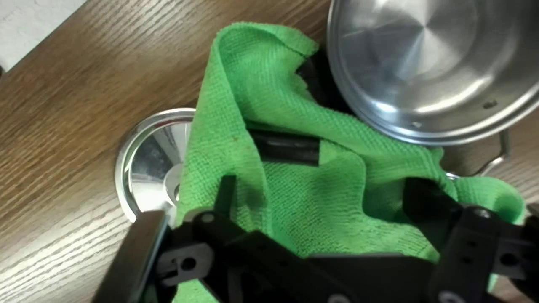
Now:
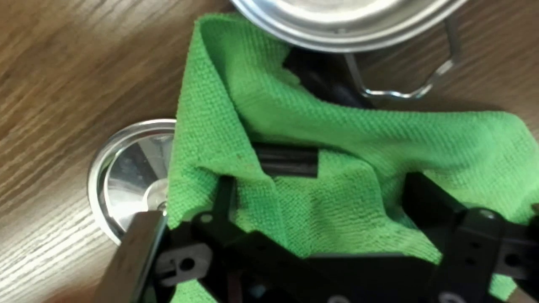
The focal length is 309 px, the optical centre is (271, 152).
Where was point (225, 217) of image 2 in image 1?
on the gripper
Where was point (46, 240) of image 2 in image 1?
hidden
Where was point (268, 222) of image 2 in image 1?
hidden
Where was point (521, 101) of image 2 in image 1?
out of view
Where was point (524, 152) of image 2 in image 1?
out of view
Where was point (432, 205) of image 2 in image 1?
on the gripper
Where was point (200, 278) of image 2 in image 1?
on the gripper
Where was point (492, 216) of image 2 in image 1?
on the gripper
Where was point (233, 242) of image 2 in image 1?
on the gripper
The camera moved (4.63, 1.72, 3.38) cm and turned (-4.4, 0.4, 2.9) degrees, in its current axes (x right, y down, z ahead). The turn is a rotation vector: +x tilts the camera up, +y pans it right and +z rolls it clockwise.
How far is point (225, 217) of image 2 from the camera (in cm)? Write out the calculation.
Same point in image 1: it moves with the camera, so can't triangulate
Estimated depth: about 11.6 cm
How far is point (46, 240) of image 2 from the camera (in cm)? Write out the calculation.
Same point in image 1: hidden, so can't triangulate
Estimated depth: about 18.9 cm
